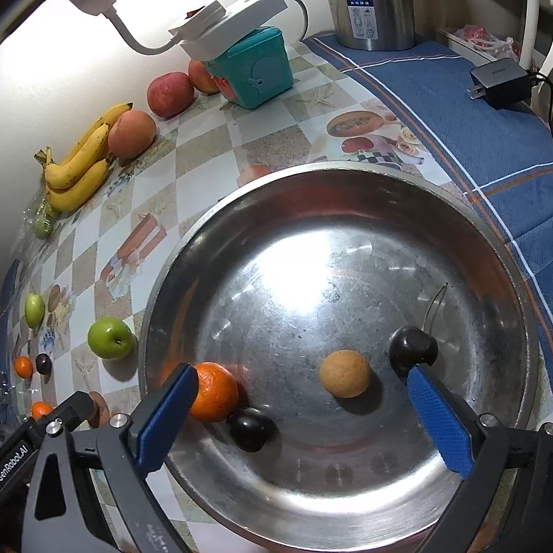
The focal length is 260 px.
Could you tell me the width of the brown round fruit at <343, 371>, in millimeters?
27 millimeters
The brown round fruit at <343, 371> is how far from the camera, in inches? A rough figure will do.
5 inches
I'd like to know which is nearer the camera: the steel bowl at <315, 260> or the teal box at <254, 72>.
the steel bowl
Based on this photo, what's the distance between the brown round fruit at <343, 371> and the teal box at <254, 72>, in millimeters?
288 millimeters
